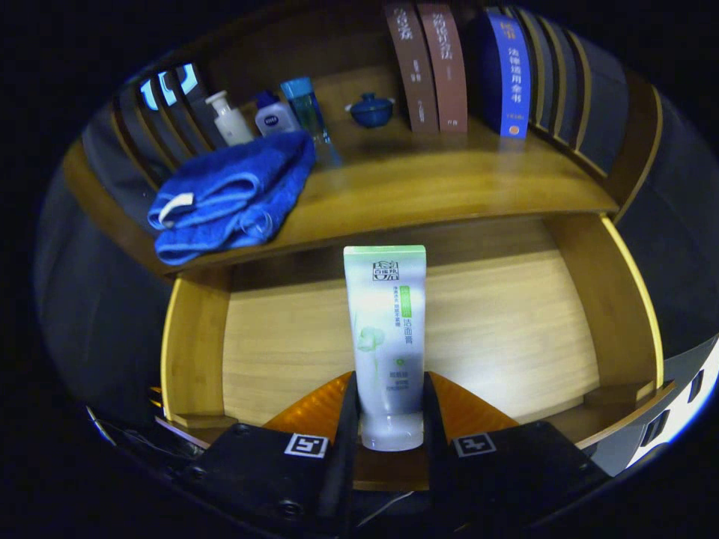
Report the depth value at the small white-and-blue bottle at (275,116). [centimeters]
~27.9 centimeters
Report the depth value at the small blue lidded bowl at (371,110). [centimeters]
~26.9 centimeters
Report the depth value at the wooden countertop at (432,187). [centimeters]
~20.1 centimeters
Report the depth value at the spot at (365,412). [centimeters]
~10.9 centimeters
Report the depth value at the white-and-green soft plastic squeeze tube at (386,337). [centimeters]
~11.4 centimeters
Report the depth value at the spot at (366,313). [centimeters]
~11.6 centimeters
